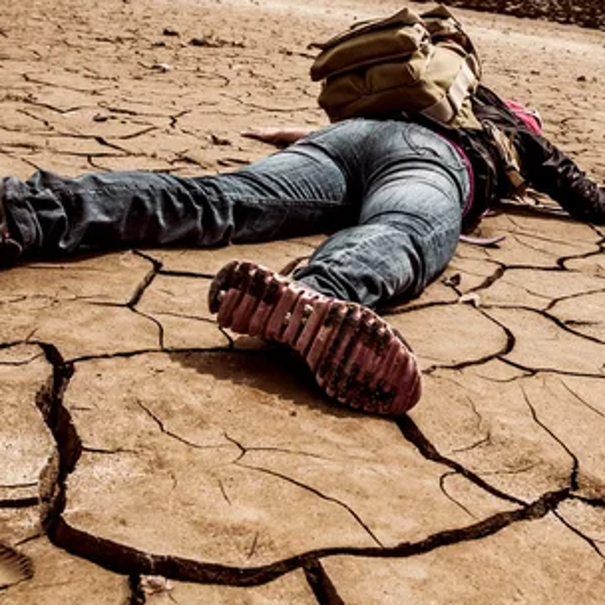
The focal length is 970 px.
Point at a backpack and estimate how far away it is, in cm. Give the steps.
Pixel: (401, 68)
Edge pixels: (311, 70), (478, 68)
Apparent size = √((478 - 311)² + (70 - 68)²) = 167 px
Real size ≈ 33.5 cm
Distance from the camera = focal length · real size / apparent size = 970 · 33.5 / 167 = 194.6 cm
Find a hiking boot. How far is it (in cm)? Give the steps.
Pixel: (321, 337)
Edge pixels: (217, 275), (420, 395)
Apparent size = √((420 - 217)² + (395 - 275)²) = 236 px
Real size ≈ 32.3 cm
Distance from the camera = focal length · real size / apparent size = 970 · 32.3 / 236 = 132.8 cm
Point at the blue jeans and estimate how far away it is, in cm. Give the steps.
Pixel: (275, 200)
Edge pixels: (8, 211), (466, 200)
Apparent size = √((466 - 8)² + (211 - 200)²) = 458 px
Real size ≈ 80.6 cm
Distance from the camera = focal length · real size / apparent size = 970 · 80.6 / 458 = 170.7 cm
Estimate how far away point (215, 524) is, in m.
1.126
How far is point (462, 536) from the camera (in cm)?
117.6
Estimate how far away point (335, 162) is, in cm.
187.6
